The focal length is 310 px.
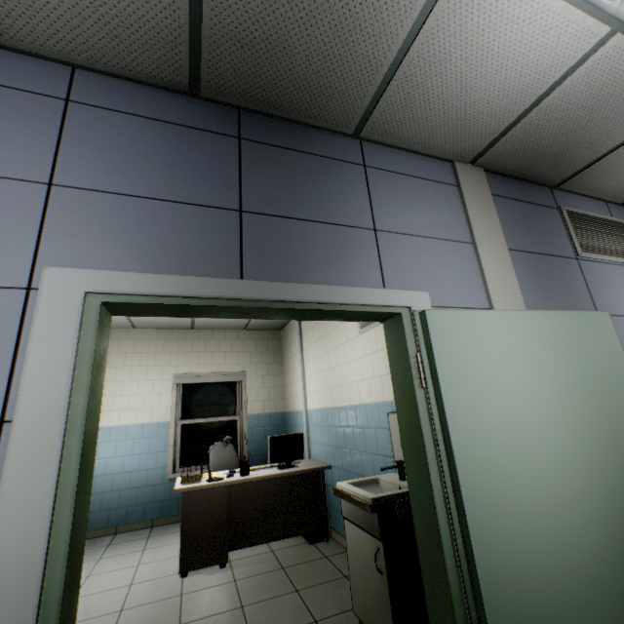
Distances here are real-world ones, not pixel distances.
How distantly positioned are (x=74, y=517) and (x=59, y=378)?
0.47 meters

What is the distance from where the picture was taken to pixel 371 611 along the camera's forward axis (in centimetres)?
211

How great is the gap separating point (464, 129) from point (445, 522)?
235 centimetres

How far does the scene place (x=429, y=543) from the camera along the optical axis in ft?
4.99

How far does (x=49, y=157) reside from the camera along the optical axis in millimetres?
1391

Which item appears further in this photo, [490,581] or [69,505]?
[490,581]

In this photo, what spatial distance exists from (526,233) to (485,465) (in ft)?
6.13

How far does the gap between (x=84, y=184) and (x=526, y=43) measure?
2297 millimetres

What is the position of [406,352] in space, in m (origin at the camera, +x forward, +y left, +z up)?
(1.73, -0.52, -0.22)

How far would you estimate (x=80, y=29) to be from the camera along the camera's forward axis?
1410 millimetres

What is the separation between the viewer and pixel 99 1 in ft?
4.34

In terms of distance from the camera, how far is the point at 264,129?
187 centimetres

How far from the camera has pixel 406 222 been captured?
6.68ft

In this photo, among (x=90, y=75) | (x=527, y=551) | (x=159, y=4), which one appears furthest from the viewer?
(x=90, y=75)

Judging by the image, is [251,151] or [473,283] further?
[473,283]

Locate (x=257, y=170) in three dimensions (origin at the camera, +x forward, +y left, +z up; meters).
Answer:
(1.76, 0.31, 0.80)

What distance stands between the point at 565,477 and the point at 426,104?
7.32 ft

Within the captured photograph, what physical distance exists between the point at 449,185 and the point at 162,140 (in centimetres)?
193

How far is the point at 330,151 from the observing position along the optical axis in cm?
200

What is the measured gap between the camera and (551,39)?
5.28 feet

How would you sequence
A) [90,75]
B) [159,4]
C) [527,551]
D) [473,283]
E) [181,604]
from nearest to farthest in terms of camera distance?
[159,4] → [527,551] → [90,75] → [473,283] → [181,604]

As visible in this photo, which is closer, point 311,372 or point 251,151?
point 251,151

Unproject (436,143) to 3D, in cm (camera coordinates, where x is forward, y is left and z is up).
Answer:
(220, -88, 119)
